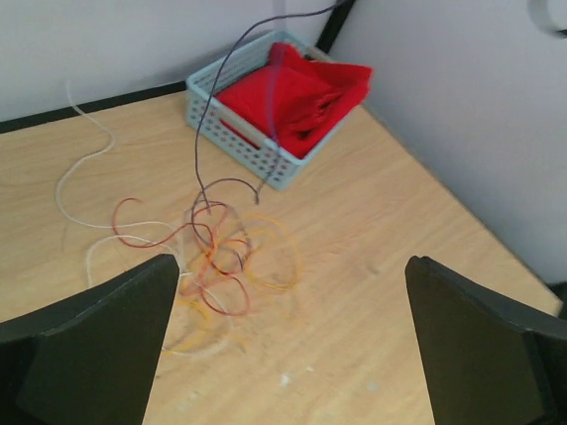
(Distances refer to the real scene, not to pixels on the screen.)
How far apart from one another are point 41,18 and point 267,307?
437mm

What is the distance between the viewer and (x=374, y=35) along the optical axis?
0.835 m

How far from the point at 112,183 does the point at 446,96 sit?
0.647m

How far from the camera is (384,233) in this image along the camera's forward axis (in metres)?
0.644

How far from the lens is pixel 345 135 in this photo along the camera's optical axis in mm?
763

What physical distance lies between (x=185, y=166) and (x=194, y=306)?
216 mm

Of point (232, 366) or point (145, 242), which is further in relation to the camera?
point (145, 242)

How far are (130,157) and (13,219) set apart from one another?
16.5cm

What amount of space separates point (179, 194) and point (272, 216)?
13.6cm

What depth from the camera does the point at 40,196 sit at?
464mm

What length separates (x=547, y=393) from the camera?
6.4cm

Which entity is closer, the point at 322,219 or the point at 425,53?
the point at 322,219

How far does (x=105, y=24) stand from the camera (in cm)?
51.7

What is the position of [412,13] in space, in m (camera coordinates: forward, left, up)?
(0.763, -0.254, 0.391)

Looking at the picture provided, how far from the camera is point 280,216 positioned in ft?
1.916

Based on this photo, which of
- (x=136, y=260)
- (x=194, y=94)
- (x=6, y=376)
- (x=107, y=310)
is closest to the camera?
(x=6, y=376)

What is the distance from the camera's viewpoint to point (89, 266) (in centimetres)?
43.8

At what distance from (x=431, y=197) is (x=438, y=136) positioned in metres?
0.161

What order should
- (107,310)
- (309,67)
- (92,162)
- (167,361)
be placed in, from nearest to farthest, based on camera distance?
(107,310)
(167,361)
(92,162)
(309,67)

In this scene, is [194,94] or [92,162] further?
[194,94]

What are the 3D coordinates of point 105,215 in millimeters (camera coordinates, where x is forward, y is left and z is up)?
(482, 220, -4)

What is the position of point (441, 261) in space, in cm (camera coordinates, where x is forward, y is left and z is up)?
(65.5, -27.0, -8.3)

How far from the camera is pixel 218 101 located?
1.942 ft
